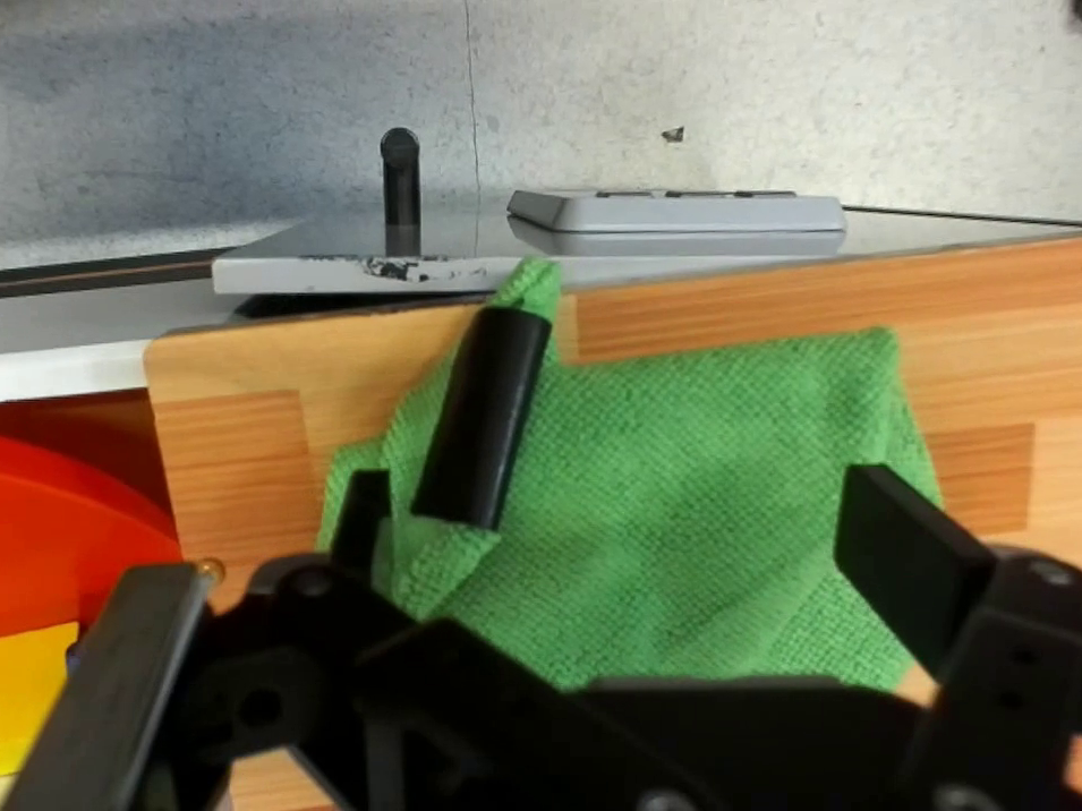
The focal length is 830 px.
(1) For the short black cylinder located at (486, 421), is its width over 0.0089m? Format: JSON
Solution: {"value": true}
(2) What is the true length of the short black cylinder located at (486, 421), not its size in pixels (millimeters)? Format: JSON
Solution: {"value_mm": 52}
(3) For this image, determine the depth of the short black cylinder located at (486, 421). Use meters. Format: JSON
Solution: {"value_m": 0.193}
